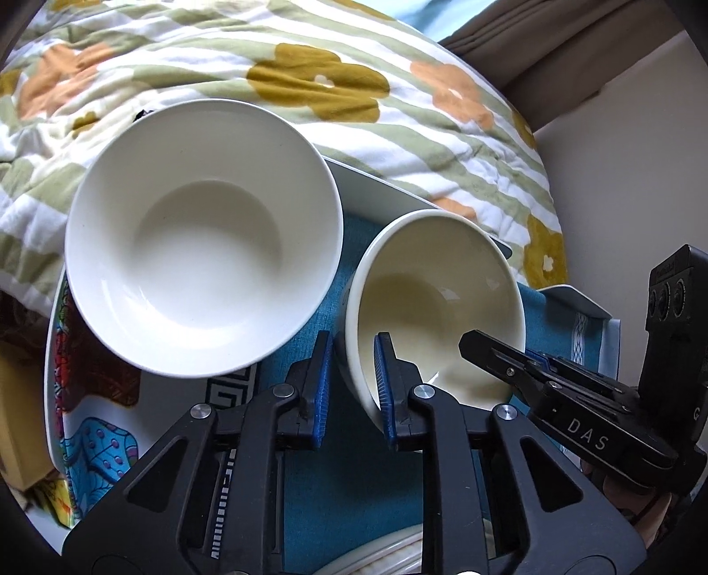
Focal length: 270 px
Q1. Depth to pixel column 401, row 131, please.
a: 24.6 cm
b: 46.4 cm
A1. b: 46.4 cm

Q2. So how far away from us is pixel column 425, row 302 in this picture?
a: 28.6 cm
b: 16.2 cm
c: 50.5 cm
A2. b: 16.2 cm

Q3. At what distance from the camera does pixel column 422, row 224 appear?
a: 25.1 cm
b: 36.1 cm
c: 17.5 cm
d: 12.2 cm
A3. d: 12.2 cm

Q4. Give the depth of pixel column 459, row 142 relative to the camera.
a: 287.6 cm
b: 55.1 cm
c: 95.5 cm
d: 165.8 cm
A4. b: 55.1 cm

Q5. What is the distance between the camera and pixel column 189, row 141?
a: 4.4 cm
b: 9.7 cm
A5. b: 9.7 cm

